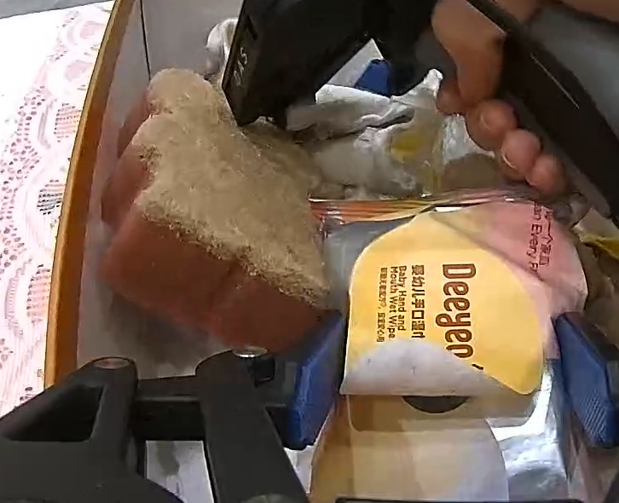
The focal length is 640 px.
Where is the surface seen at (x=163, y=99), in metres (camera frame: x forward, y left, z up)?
(0.201, 0.049, 0.047)

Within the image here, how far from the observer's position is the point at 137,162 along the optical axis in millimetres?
175

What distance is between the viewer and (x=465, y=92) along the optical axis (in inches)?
6.78

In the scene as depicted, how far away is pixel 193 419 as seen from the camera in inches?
3.86

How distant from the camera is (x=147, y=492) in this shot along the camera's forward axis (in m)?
0.071

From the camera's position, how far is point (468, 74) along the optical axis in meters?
0.165

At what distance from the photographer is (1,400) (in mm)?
237

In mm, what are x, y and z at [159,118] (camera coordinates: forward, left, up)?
(188, 46, 39)

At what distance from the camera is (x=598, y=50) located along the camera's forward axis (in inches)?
5.11

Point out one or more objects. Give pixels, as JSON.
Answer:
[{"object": "brown sponge", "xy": [217, 185]}]

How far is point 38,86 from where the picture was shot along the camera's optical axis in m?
0.404
